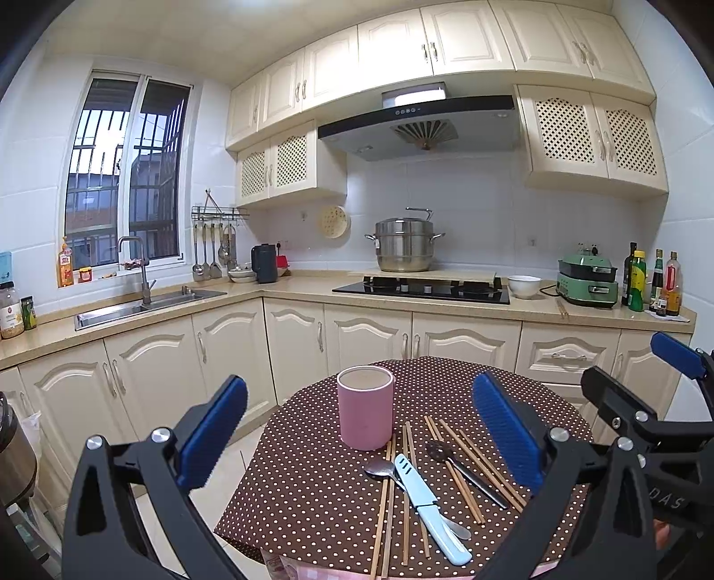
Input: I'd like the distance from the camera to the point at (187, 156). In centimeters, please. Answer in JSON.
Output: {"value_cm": 139.9}
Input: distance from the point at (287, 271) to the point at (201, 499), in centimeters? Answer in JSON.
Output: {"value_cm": 163.5}
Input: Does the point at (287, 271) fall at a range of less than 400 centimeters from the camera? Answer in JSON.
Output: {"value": true}
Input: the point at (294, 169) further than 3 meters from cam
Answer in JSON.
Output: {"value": false}
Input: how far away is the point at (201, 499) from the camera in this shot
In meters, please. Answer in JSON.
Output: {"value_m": 0.806}
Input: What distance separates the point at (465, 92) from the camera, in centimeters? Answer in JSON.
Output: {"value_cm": 96.8}
